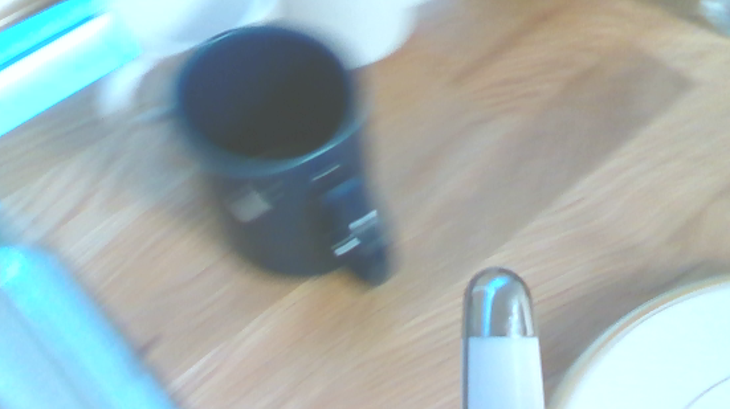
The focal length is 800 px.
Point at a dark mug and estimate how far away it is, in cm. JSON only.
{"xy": [270, 113], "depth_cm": 43.0}
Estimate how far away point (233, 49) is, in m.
0.391
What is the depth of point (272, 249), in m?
0.398
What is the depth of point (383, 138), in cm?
47.0
